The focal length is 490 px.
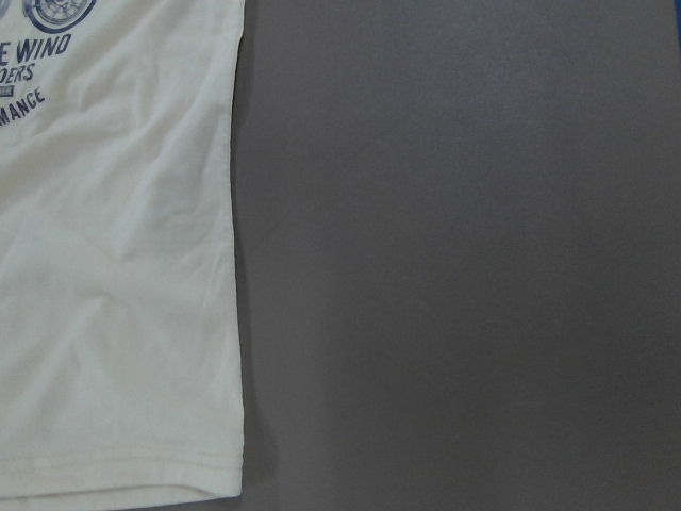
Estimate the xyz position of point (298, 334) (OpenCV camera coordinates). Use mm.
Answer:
(-23, 43, 264)

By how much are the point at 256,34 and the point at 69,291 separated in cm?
18.6

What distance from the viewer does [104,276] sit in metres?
0.28

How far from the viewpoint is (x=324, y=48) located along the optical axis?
0.941 ft

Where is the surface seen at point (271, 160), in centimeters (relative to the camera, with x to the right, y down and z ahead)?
(-4.0, -5.4, 28.1)

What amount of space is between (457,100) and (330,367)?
161mm

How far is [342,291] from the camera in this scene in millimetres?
264

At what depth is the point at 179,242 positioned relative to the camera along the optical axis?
0.28 m

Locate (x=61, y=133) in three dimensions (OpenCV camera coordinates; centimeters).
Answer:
(-17.0, -7.3, 29.8)

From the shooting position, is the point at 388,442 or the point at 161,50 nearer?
the point at 388,442

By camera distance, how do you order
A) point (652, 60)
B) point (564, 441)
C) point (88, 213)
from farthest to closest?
point (88, 213), point (652, 60), point (564, 441)

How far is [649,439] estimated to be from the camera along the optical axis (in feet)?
0.76

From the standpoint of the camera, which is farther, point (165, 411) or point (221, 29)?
point (221, 29)

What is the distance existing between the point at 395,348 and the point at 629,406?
11.5 cm

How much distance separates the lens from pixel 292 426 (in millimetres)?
257

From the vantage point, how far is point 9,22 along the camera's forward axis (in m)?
0.32

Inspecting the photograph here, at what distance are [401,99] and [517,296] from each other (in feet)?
0.41

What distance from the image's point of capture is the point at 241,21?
0.968ft

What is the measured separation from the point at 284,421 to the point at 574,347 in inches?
5.96

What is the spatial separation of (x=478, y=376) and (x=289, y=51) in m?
0.21

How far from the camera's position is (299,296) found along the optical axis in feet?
0.88

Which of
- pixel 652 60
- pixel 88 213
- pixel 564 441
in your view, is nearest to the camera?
pixel 564 441

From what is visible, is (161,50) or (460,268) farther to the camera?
(161,50)
